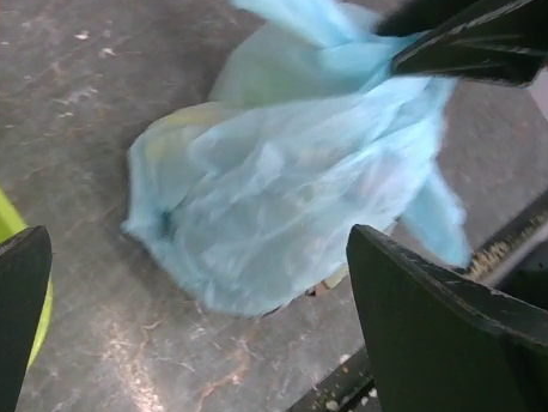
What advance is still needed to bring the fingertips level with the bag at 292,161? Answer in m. 0.118 m
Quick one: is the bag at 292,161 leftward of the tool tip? no
